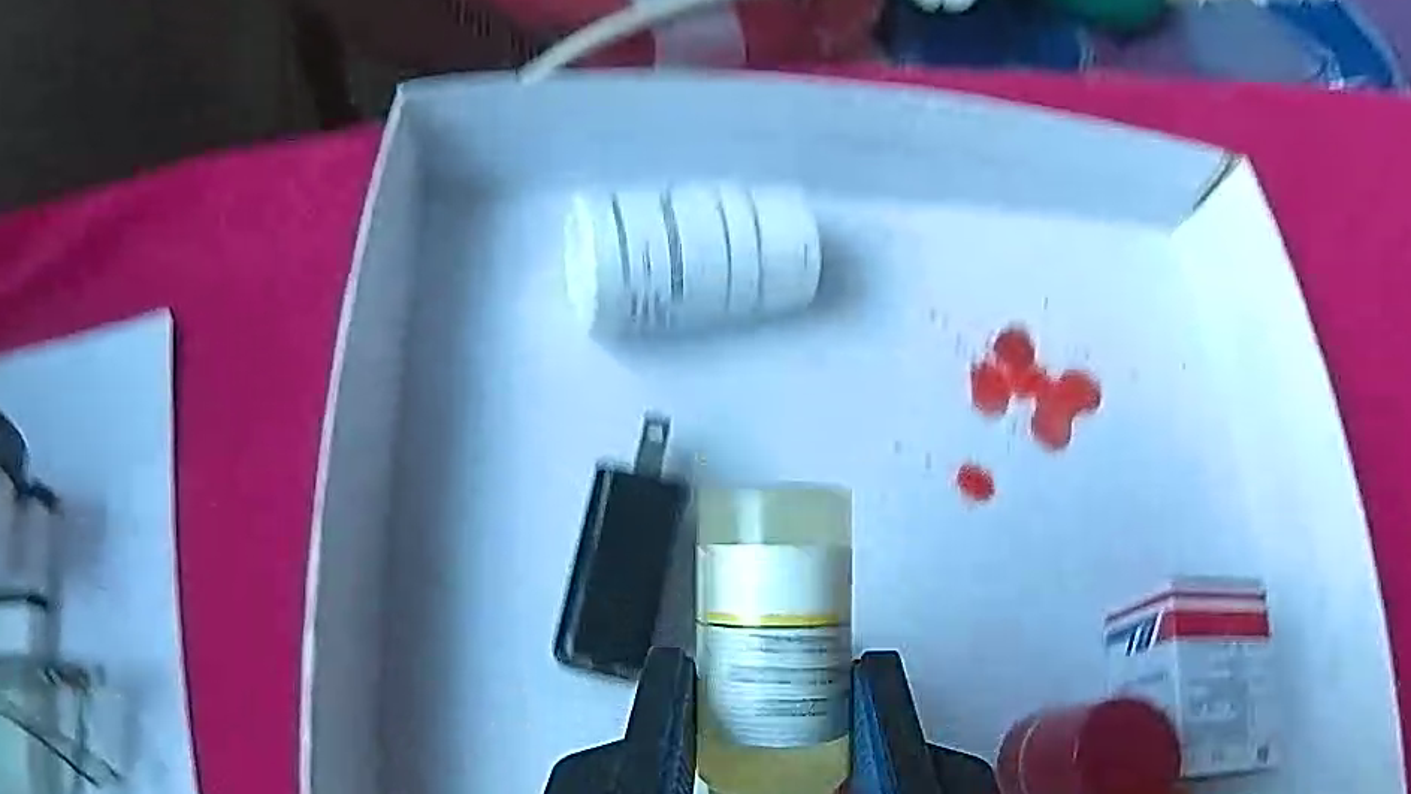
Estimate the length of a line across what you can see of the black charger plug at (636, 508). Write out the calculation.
Physical size ≈ 5.9 cm
Edge pixels: (596, 674), (658, 418)
Apparent size = sqrt((658 - 596)^2 + (674 - 418)^2) = 263 px
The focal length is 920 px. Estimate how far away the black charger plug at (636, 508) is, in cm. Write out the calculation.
Distance from the camera = focal length * physical size / apparent size = 920 * 5.9 / 263 = 20.6 cm
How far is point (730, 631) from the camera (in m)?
0.11
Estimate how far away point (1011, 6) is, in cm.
35.8
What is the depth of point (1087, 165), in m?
0.26
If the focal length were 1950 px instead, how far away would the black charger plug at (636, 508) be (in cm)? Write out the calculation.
Distance from the camera = focal length * physical size / apparent size = 1950 * 5.9 / 263 = 43.7 cm
